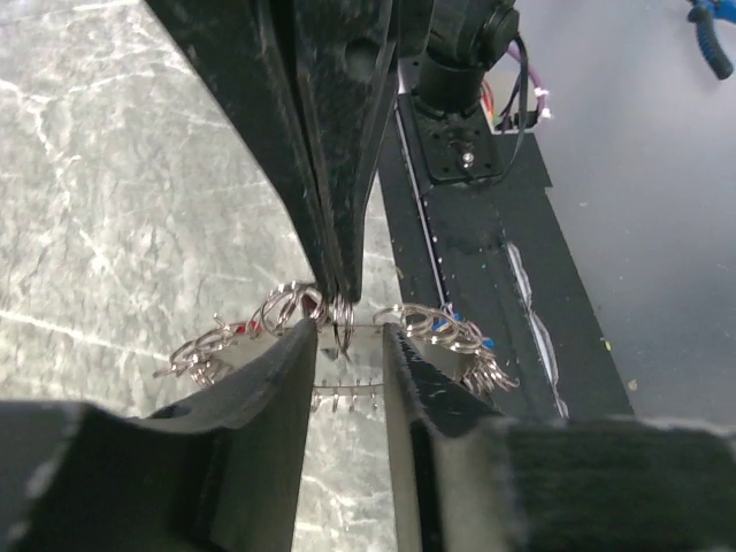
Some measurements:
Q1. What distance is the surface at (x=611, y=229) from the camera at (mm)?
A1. 398 millimeters.

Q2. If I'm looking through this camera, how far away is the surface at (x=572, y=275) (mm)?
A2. 376 millimeters.

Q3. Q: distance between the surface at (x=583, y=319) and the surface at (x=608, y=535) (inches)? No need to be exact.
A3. 14 inches.

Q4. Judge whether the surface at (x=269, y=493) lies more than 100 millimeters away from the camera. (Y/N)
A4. N.

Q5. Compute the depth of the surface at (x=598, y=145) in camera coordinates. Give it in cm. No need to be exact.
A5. 44 centimeters.

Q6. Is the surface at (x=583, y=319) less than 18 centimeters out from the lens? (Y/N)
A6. N.

